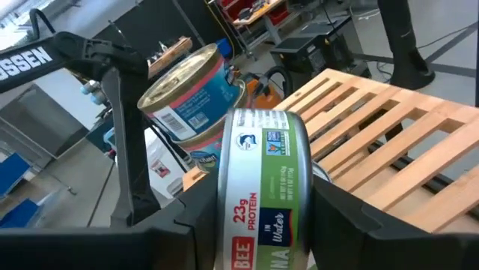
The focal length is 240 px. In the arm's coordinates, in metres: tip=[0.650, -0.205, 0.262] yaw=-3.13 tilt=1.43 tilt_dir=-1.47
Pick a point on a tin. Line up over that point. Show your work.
Tin: at (265, 179)
Going straight down, the gripper lands at: (264, 177)
Offset right in the picture ~ 0.008 m
Offset up in the picture ~ -0.021 m
Picture right, in the arm's axes = (cos(yaw), sin(yaw)) = (cos(-3.13), sin(-3.13)) = (-1.000, -0.012)
Picture up, in the arm's axes = (-sin(yaw), cos(yaw)) = (0.012, -1.000)
Move = offset right * picture right + offset up * picture up = 0.008 * (-1.000, -0.012) + (-0.021) * (0.012, -1.000) = (-0.008, 0.021) m
New position = tip + move = (0.650, -0.205) + (-0.008, 0.021) = (0.642, -0.184) m
Distance to move = sqrt((-0.008)**2 + 0.021**2) = 0.022 m
Already lined up (within 0.02 m)? 0.022 >= 0.02, so no
